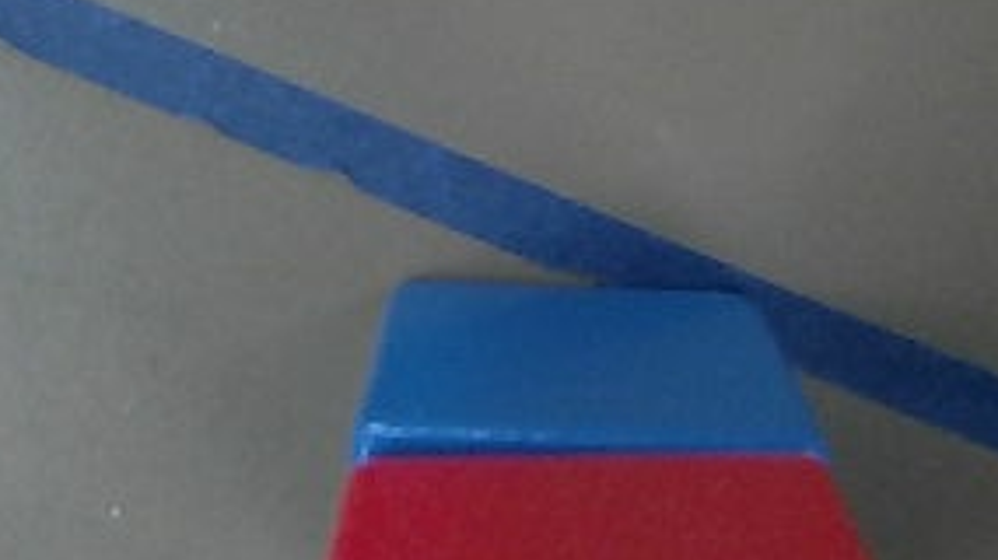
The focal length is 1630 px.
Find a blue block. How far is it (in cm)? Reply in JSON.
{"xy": [484, 372], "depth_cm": 18.1}
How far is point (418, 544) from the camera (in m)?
0.15
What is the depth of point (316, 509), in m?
0.22
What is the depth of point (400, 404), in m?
0.17
